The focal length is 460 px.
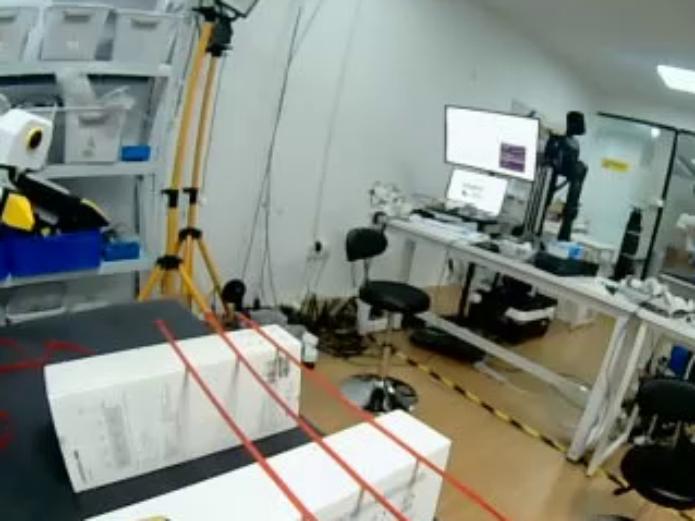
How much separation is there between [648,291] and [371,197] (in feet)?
5.04

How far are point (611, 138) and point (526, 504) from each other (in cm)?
508.0

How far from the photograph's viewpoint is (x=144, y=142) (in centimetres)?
212.8

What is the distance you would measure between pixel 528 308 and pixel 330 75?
212.4cm

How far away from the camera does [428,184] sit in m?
3.76

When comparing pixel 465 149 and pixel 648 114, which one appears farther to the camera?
pixel 648 114

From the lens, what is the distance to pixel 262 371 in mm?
475

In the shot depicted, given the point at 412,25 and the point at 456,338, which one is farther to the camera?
the point at 412,25

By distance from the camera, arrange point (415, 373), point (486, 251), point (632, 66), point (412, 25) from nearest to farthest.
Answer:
point (486, 251) → point (415, 373) → point (412, 25) → point (632, 66)

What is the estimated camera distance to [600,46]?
3582 mm

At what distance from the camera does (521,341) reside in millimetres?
3158

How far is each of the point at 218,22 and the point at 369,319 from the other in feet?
6.25

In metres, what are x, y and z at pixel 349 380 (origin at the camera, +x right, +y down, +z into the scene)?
(0.003, 0.598, 2.262)

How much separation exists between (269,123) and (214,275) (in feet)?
3.23

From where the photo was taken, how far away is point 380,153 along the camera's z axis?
131.59 inches

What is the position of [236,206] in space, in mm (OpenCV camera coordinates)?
(-676, -337, 2725)

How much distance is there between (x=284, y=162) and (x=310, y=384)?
1.40 m

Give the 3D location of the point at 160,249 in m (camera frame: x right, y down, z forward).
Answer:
(-1.027, -0.087, 2.372)

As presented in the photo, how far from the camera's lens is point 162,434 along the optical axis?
16.22 inches

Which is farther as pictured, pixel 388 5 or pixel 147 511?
pixel 388 5

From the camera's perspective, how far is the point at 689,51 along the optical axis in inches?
108.11

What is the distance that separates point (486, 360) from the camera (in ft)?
8.80

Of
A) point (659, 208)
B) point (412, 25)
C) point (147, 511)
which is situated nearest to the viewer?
point (147, 511)
